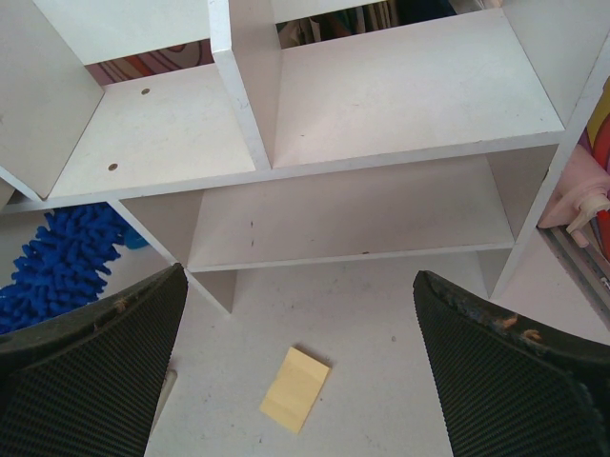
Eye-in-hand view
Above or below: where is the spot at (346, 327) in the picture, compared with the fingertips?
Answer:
below
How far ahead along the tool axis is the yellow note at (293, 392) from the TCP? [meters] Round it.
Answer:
0.05 meters
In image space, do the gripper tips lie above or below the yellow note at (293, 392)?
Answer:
above
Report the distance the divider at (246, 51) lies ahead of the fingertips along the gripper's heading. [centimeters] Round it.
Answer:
14 centimeters
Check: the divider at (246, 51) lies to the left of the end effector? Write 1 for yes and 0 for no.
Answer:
1
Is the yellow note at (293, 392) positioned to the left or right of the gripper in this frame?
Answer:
left
